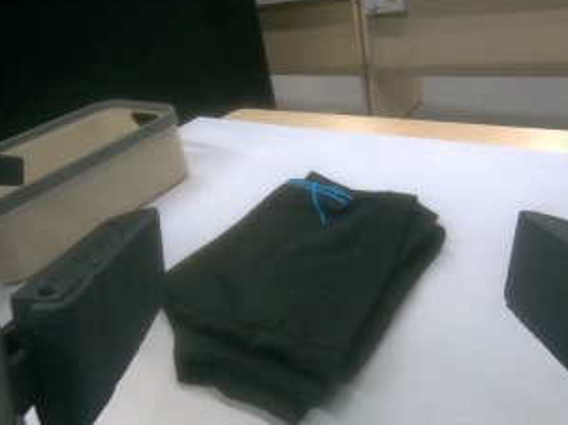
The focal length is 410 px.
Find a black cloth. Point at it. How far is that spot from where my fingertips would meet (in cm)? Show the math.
Where the fingertips would meet: at (328, 223), depth ≈ 11.2 cm
Black cloth: at (284, 296), depth ≈ 28.6 cm
Forward = object depth − fingertip depth = 28.6 − 11.2 = 17.4 cm
Right of the fingertips ≈ -1.7 cm
Down from the fingertips ≈ 6.1 cm
Distance = √(forward² + right² + down²) = √(17.4² + (-1.7)² + 6.1²) = 18.5 cm
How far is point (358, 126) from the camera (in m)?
0.623
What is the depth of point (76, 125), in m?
0.579
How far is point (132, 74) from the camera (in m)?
0.997
